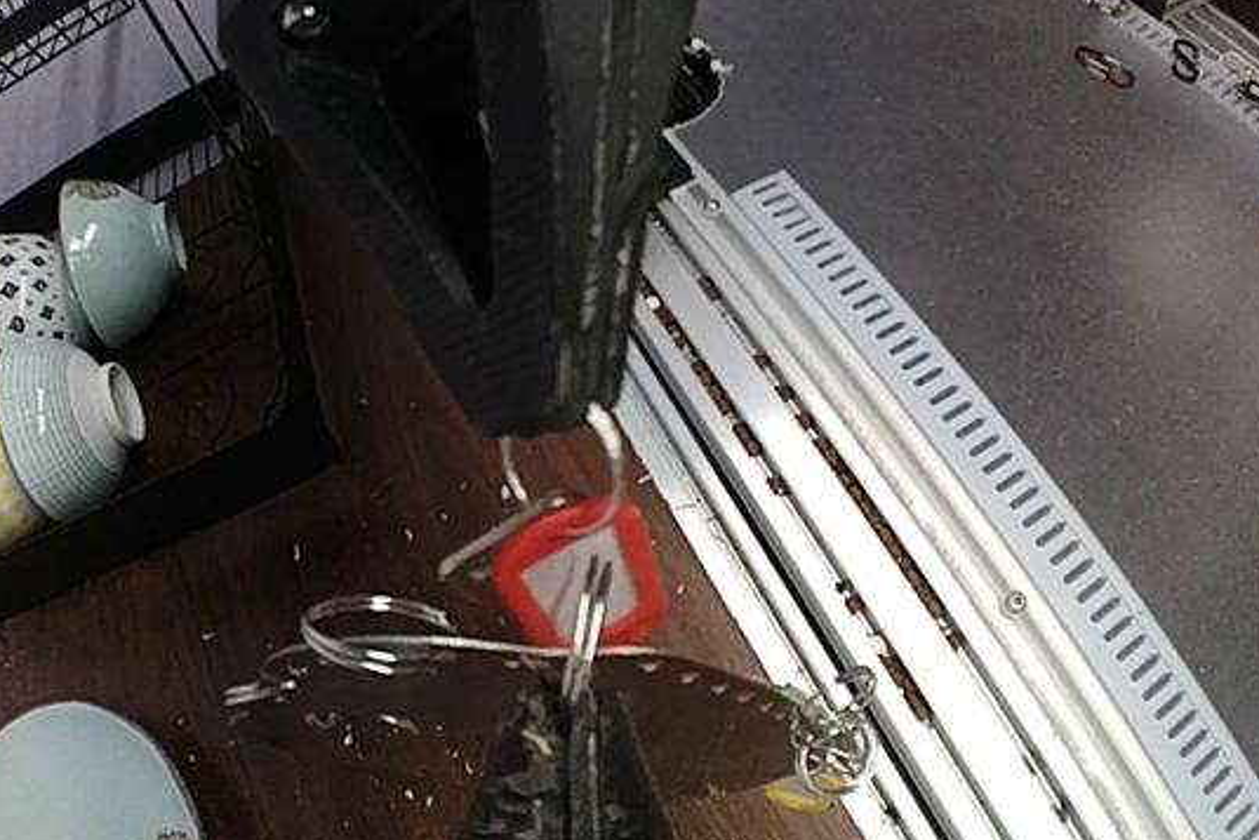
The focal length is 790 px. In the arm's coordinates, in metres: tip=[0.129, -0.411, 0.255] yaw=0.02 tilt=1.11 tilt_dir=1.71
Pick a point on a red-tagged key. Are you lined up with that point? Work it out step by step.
Red-tagged key: at (542, 565)
Where the gripper would land if lowered straight down: (713, 795)
Offset right in the image ≈ -0.004 m
Offset up in the image ≈ 0.021 m
Image right, in the arm's axes = (cos(yaw), sin(yaw)) = (cos(0.02), sin(0.02)) = (1.000, 0.020)
Image up, in the arm's axes = (-sin(yaw), cos(yaw)) = (-0.020, 1.000)
Move = offset right * image right + offset up * image up = -0.004 * (1.000, 0.020) + 0.021 * (-0.020, 1.000) = (-0.004, 0.021) m
New position = tip + move = (0.129, -0.411) + (-0.004, 0.021) = (0.125, -0.390) m
Distance to move = sqrt((-0.004)^2 + 0.021^2) = 0.021 m
Lined up (within 0.02 m)? 0.021 >= 0.02, so no
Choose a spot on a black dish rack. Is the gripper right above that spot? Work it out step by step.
Black dish rack: at (222, 370)
Where the gripper would land if lowered straight down: (713, 795)
Offset right in the image ≈ -0.282 m
Offset up in the image ≈ 0.242 m
Image right, in the arm's axes = (cos(yaw), sin(yaw)) = (cos(0.02), sin(0.02)) = (1.000, 0.020)
Image up, in the arm's axes = (-sin(yaw), cos(yaw)) = (-0.020, 1.000)
Move = offset right * image right + offset up * image up = -0.282 * (1.000, 0.020) + 0.242 * (-0.020, 1.000) = (-0.287, 0.236) m
New position = tip + move = (0.129, -0.411) + (-0.287, 0.236) = (-0.158, -0.175) m
Distance to move = sqrt((-0.287)^2 + 0.236^2) = 0.372 m
Lined up (within 0.02 m)? 0.372 >= 0.02, so no
